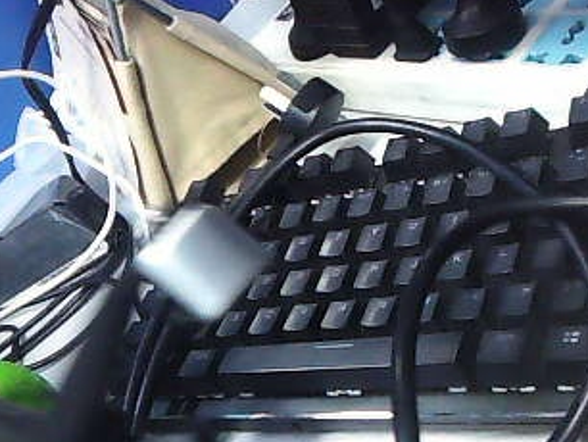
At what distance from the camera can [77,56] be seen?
0.509 meters

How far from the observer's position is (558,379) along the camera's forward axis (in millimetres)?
279

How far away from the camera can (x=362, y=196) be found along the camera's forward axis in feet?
1.256

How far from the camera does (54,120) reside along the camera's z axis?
545mm

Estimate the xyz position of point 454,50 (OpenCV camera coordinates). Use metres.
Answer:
(0.079, -0.084, 0.433)

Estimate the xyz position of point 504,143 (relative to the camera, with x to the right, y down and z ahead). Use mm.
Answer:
(86, -32, 356)

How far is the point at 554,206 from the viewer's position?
0.307 meters

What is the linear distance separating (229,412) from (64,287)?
0.199 metres

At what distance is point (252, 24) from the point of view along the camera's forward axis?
2.238 feet

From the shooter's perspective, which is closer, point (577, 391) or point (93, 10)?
point (577, 391)

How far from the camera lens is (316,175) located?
416 mm

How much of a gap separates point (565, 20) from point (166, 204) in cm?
22.9

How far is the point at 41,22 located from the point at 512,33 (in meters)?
0.241

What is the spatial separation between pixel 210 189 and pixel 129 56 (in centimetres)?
7.8

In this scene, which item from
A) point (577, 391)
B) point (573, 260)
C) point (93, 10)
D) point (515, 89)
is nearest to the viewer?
point (577, 391)

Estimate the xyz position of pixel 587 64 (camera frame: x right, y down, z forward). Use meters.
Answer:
(0.130, -0.069, 0.386)

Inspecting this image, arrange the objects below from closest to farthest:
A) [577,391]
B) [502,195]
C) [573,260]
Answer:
[577,391] < [573,260] < [502,195]

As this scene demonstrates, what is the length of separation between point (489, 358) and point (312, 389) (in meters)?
0.081

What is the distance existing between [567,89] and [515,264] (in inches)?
4.29

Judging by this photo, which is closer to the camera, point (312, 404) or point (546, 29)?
point (312, 404)

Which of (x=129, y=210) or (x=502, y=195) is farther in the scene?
(x=129, y=210)

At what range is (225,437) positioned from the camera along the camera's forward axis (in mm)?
385

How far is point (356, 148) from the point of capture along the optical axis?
0.409 metres
